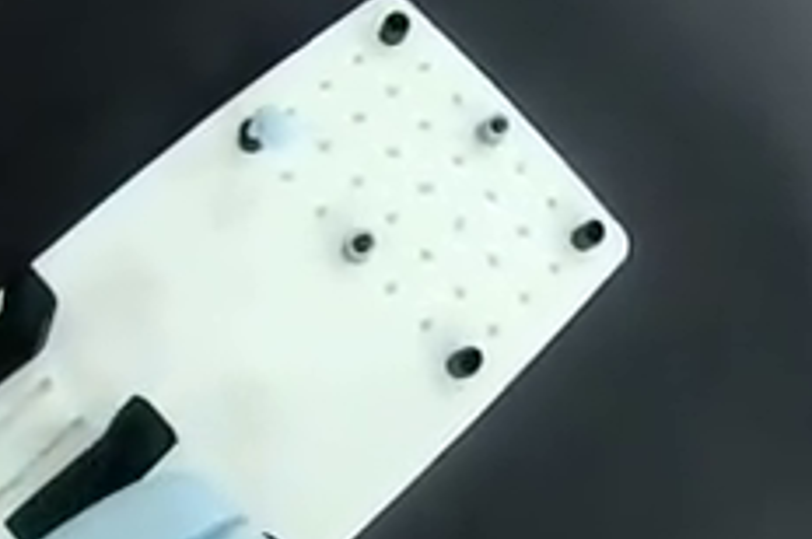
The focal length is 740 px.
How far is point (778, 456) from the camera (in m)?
0.315
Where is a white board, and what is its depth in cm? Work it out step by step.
Pixel: (222, 299)
Edge pixels: (110, 196), (386, 503)
Size in the image = sqrt((386 - 110)^2 + (503 - 196)^2) = 413 px
True size: about 15.9 cm
Distance from the camera = focal length * true size / size in the image = 740 * 15.9 / 413 = 28.5 cm
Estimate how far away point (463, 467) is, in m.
0.288
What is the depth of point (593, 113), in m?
0.319
